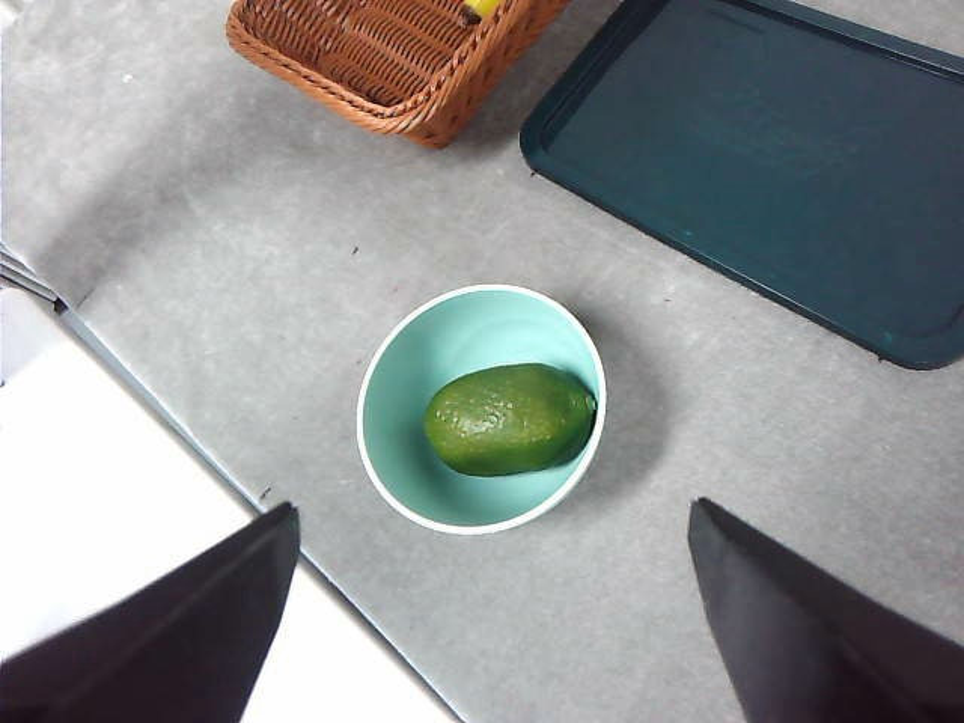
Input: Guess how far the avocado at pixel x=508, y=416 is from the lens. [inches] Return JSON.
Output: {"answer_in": 12.2}
